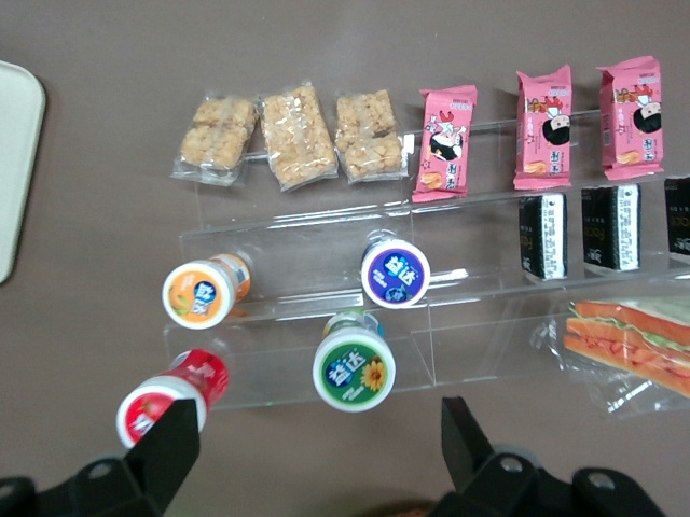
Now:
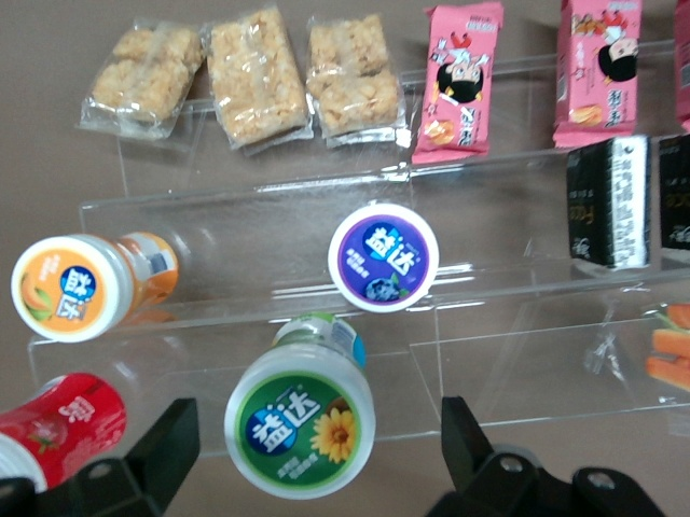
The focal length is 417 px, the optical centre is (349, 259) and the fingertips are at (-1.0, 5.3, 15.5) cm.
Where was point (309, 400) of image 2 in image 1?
[359, 356]
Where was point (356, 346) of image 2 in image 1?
[379, 329]
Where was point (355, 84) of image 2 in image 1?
[371, 144]
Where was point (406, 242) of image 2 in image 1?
[410, 265]
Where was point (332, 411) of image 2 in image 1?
[372, 362]
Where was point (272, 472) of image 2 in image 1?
[339, 396]
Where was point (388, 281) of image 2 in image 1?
[399, 289]
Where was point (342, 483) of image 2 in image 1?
[376, 402]
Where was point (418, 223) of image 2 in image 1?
[417, 253]
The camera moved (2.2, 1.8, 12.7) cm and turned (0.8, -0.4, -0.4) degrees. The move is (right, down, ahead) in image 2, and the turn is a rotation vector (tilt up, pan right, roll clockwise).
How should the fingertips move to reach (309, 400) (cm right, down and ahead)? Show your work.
Same point in image 1: (359, 356)
Lens distortion: small
With the camera's turn undone = (359, 356) rotated by (-0.8, 0.4, 0.4) degrees = (361, 362)
Disparity in x = 361 - 309 = 52 px
Pixels from centre = 361 - 349 = 12 px
Depth = (focal length * move right - pixels from centre * move ahead) / disparity = (417 * 2.2 - 12 * 12.7) / 52 = (917.4 - 152.4) / 52 = 765 / 52 = 14.7 cm
Right of the camera = (x - centre x) * depth / focal length = (309 - 349) * 14.7 / 417 = -1.4 cm
Down from the camera = (y - centre y) * depth / focal length = (400 - 259) * 14.7 / 417 = 5.0 cm
From the fingertips = (right, down, depth) - fingertips = (-1.4, 5.0, 14.7) - (-1.0, 5.3, 15.5) = (-0.4, -0.3, -0.8) cm
Is that point where the fingertips would close? yes
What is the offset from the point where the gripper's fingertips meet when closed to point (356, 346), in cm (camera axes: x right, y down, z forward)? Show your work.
Same point in image 1: (379, 329)
Lens distortion: small
With the camera's turn undone = (379, 329) rotated by (-0.8, 0.4, 0.4) degrees = (381, 335)
Disparity in x = 381 - 356 = 25 px
Pixels from centre = 381 - 349 = 32 px
Depth = (focal length * move right - pixels from centre * move ahead) / disparity = (417 * 2.2 - 32 * 12.7) / 25 = (917.4 - 406.4) / 25 = 511 / 25 = 20.4 cm
Right of the camera = (x - centre x) * depth / focal length = (356 - 349) * 20.4 / 417 = 0.3 cm
Down from the camera = (y - centre y) * depth / focal length = (346 - 259) * 20.4 / 417 = 4.3 cm
From the fingertips = (right, down, depth) - fingertips = (0.3, 4.3, 20.4) - (-1.0, 5.3, 15.5) = (1.3, -1.0, 4.9) cm
Is that point where the fingertips would close? no
